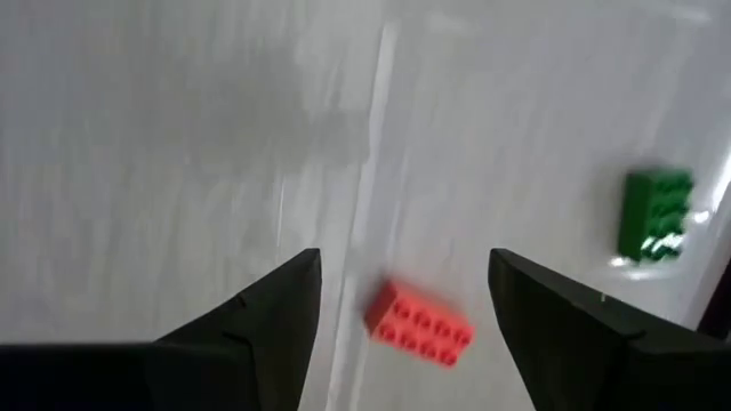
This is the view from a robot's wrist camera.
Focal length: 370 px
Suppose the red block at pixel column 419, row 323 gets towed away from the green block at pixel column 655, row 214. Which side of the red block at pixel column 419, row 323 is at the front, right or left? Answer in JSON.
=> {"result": "left"}
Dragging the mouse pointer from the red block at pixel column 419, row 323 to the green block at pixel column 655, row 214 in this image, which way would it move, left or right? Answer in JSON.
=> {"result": "right"}
